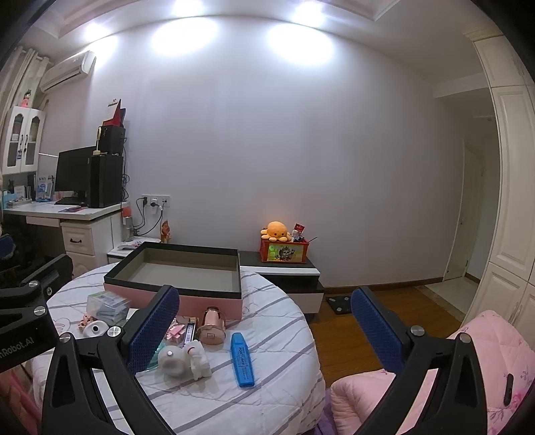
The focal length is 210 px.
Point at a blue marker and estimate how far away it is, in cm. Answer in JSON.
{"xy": [238, 346], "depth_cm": 27.0}
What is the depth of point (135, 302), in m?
0.318
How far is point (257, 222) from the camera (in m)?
1.581
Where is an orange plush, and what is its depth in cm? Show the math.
Location: (276, 231)
Edges: (261, 230), (287, 232)
Apparent span = sqrt((287 - 261)^2 + (232 - 230)^2) = 26 px
Actual span: about 18.8 cm
Depth = focal length * actual span / apparent span = 210 * 18.8 / 26 = 151.8 cm
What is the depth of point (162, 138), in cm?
132.0
